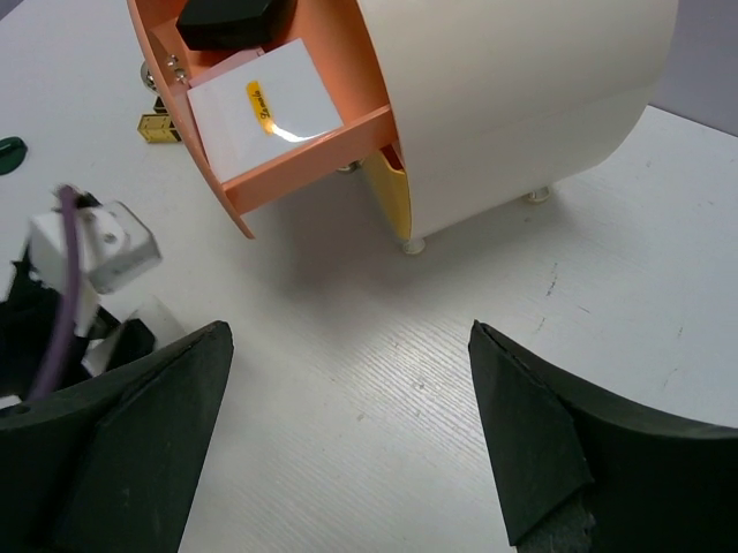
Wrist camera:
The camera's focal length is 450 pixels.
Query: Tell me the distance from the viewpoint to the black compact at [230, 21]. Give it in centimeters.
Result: 27.4cm
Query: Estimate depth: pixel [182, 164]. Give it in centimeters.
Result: 49.8cm
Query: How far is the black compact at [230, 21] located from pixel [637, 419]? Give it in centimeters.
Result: 30.0cm
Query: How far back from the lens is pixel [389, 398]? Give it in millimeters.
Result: 377mm
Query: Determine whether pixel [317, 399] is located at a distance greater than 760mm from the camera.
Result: no
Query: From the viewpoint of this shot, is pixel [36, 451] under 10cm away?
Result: yes
